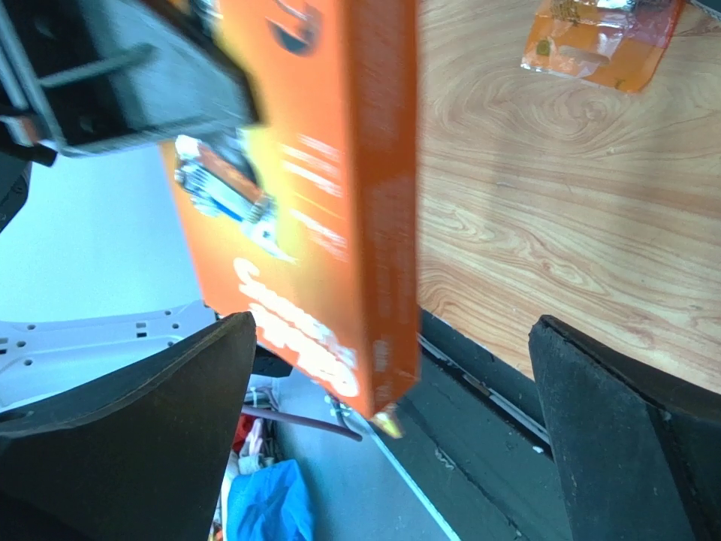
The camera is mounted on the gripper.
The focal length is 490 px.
(1) The surface at x=235, y=228 to the surface at x=175, y=518, how far? A rough figure will do.
Solution: approx. 96 millimeters
(2) The surface at x=408, y=29 to the surface at x=588, y=315, how far? A rough figure will do.
Solution: approx. 210 millimeters
(3) The surface at x=585, y=105 to the surface at x=47, y=264, how far? A rough figure will do.
Solution: approx. 742 millimeters
(4) the depth at the surface at x=175, y=518? A rough figure will do.
Solution: approx. 99 millimeters
(5) How far does the camera sit from the surface at x=588, y=315? A rough figure will do.
Solution: approx. 263 millimeters
